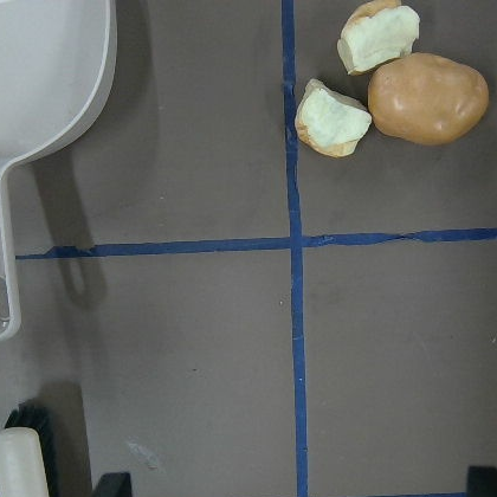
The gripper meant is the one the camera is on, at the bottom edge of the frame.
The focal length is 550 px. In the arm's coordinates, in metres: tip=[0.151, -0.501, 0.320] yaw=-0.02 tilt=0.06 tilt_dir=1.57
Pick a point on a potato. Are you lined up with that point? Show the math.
Potato: pixel (426, 99)
Where the gripper would land: (270, 331)
Gap right in the picture: about 0.122 m
Gap up in the picture: about 0.184 m
Picture right, in the arm's axes = (cos(yaw), sin(yaw)) = (cos(-0.02), sin(-0.02)) = (1.000, -0.020)
Picture up, in the arm's axes = (-sin(yaw), cos(yaw)) = (0.020, 1.000)
Move = gap right * picture right + gap up * picture up = 0.122 * (1.000, -0.020) + 0.184 * (0.020, 1.000) = (0.126, 0.182) m
Target = tip + move = (0.151, -0.501) + (0.126, 0.182) = (0.277, -0.319) m
Length of the move = sqrt(0.126^2 + 0.182^2) = 0.221 m
Lined up (within 0.02 m)? 0.221 >= 0.02, so no
